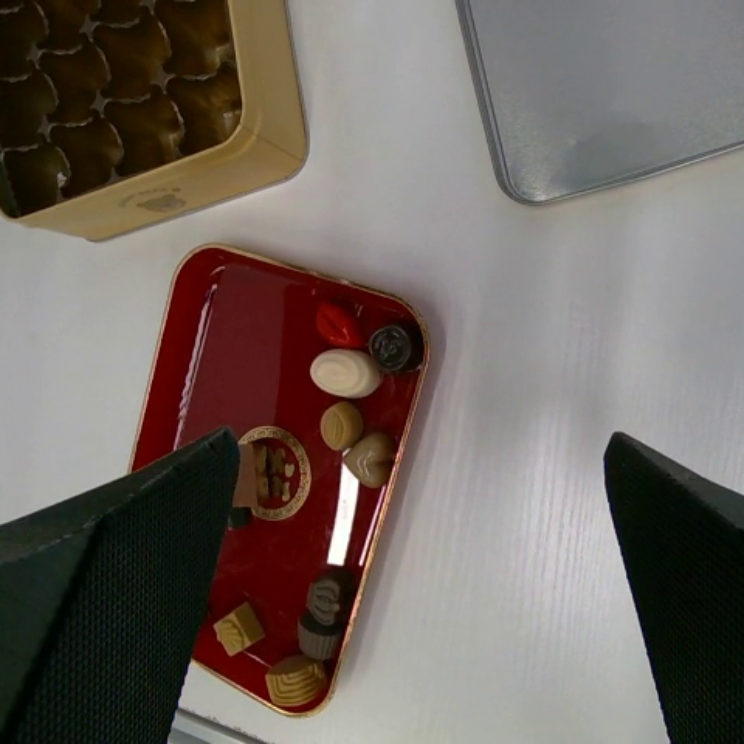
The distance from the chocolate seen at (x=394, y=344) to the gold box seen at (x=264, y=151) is 0.122 meters.
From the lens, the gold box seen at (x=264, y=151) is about 0.314 meters away.
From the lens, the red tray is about 0.361 meters away.
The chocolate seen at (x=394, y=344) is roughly 0.027 meters across.
